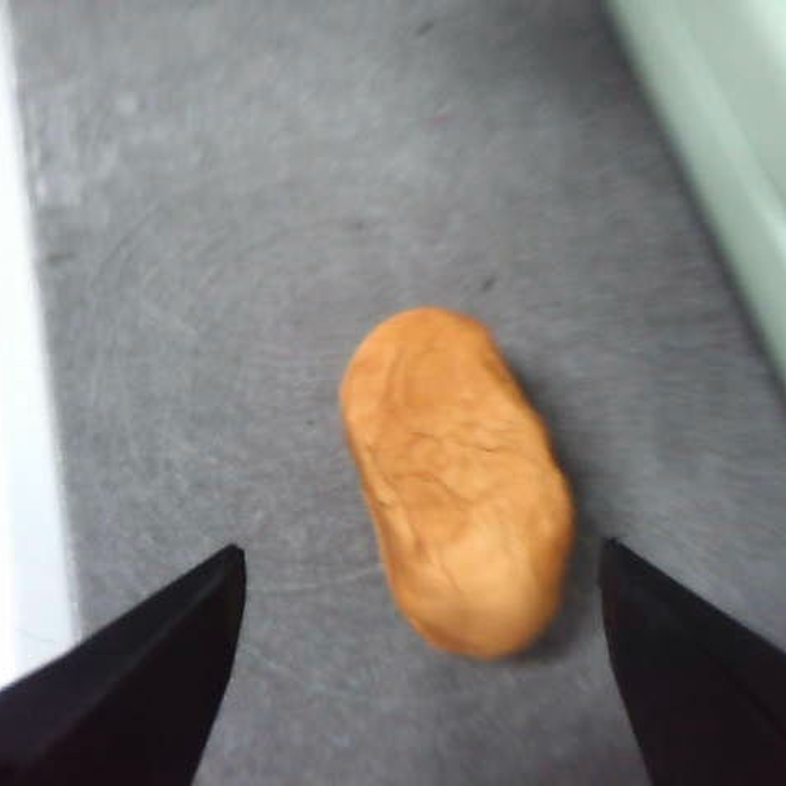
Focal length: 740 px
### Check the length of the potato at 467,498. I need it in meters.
0.087 meters.

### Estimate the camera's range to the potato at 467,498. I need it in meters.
The camera is 0.174 meters from the potato at 467,498.

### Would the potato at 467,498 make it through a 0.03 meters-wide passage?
no

